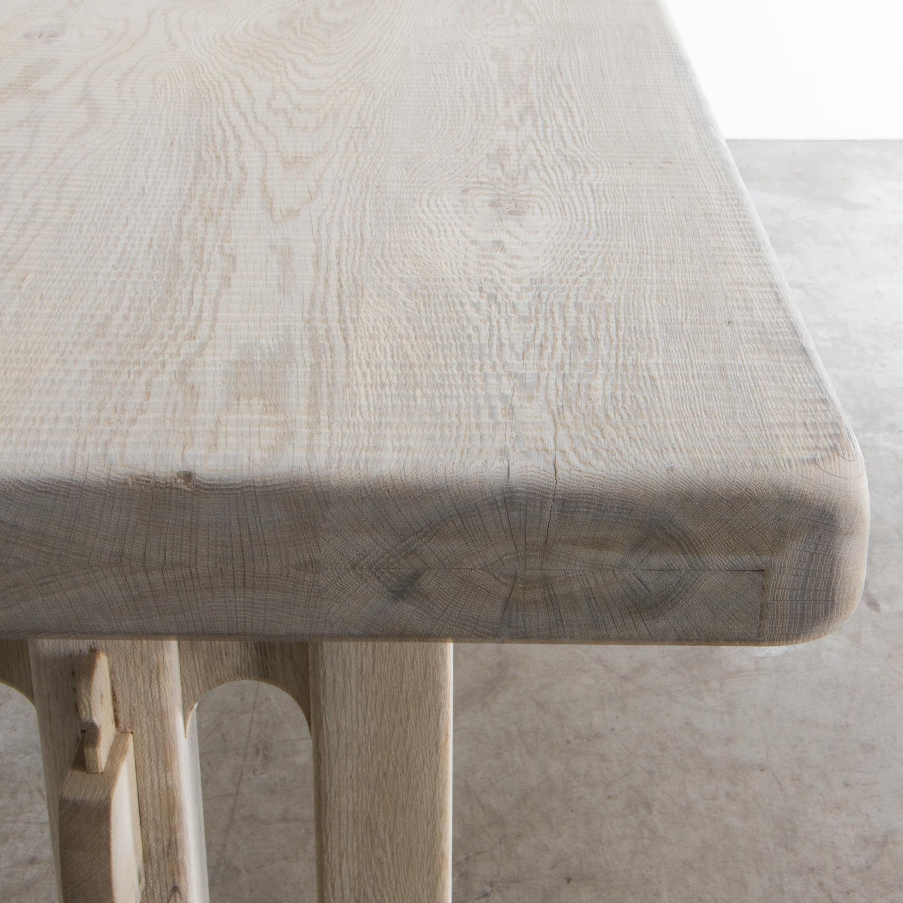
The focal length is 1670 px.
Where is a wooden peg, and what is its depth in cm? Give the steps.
Pixel: (95, 710)
Endpoints: (94, 651), (97, 774)
Size in pixels = √((97 - 94)² + (774 - 651)²) = 123 px
Real size ≈ 9.0 cm
Depth = focal length × real size / size in pixels = 1670 × 9.0 / 123 = 122.2 cm
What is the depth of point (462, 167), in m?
1.143
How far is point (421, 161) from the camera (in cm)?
115.0
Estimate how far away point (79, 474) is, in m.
0.886
